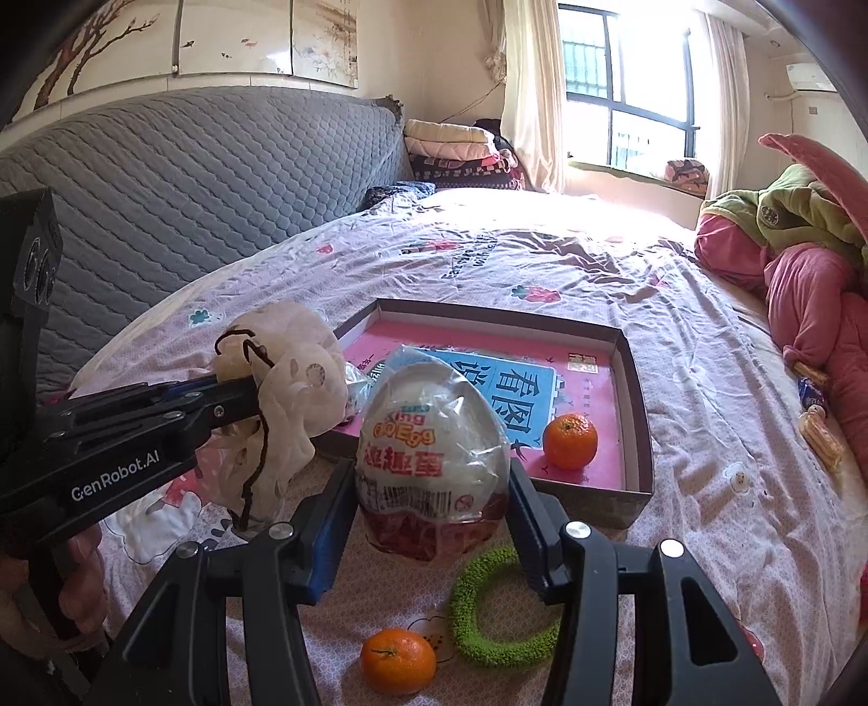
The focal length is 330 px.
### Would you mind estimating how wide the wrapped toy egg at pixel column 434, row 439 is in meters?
0.046 m

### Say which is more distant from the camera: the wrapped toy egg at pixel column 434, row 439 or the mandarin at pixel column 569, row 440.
The mandarin

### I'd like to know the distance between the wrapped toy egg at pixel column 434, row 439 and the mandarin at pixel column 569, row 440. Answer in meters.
0.145 m

